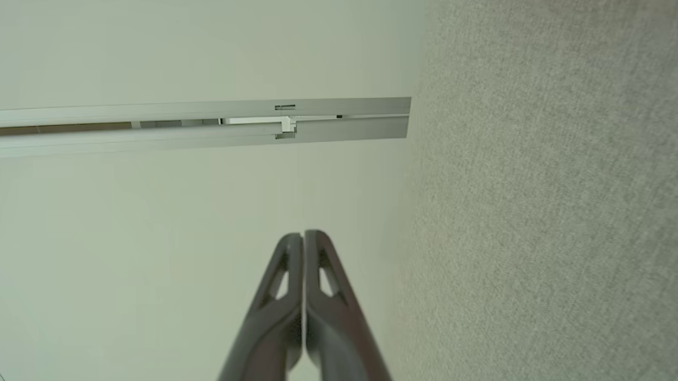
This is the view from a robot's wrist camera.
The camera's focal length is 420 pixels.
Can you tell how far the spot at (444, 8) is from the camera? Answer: 33.1 cm.
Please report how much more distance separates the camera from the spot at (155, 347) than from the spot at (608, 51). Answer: 79.8 cm.
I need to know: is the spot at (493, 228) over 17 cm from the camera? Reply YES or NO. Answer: YES.
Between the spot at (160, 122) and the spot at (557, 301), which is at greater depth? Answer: The spot at (160, 122).
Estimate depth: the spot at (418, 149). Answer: 39.9 cm.
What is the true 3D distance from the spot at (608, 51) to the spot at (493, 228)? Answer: 11.5 cm.
